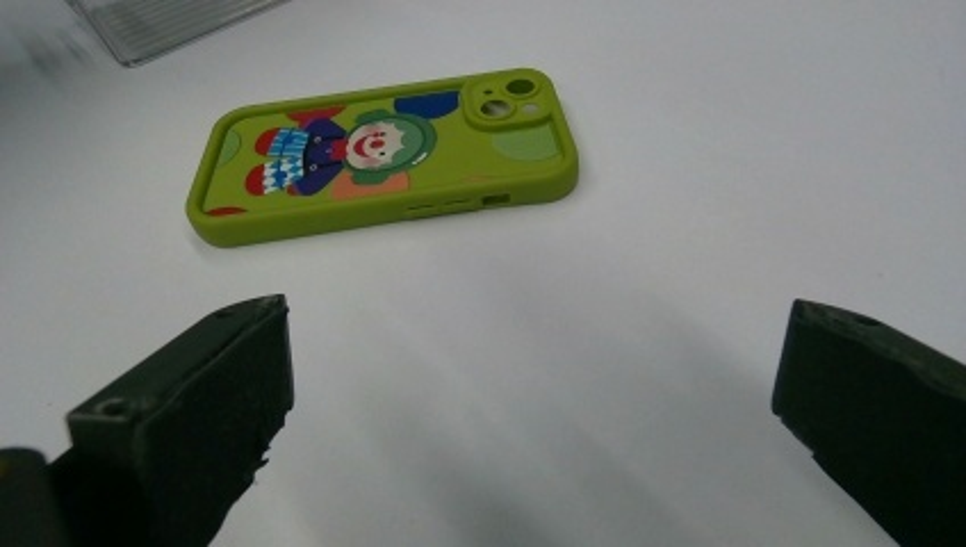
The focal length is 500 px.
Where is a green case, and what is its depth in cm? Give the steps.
Location: (418, 151)
Edges: (194, 182), (569, 129)
Span in pixels = √((569 − 194)² + (182 − 129)²) = 379 px
True span ≈ 15.1 cm
Distance from the camera = focal length × true span / span in pixels = 500 × 15.1 / 379 = 19.9 cm
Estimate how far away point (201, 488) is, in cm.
6.4
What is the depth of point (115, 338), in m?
0.17
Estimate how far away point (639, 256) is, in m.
0.17
